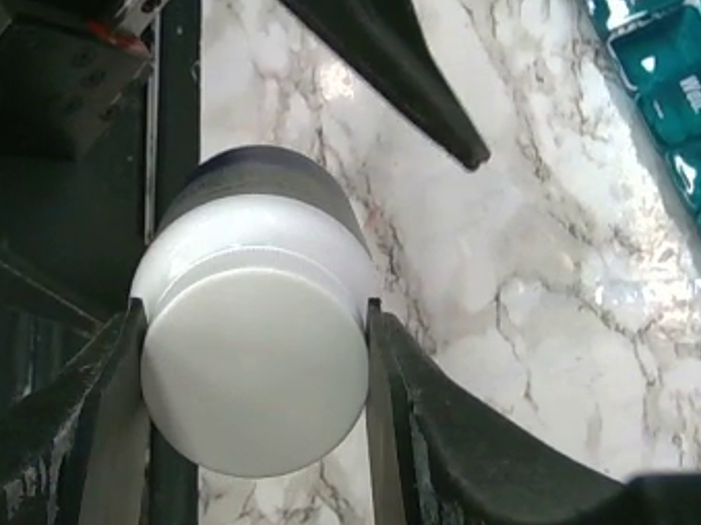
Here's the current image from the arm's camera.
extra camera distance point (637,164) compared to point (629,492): 32.6cm
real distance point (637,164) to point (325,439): 26.6cm
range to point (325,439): 14.3cm
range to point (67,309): 18.1cm
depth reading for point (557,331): 36.0cm
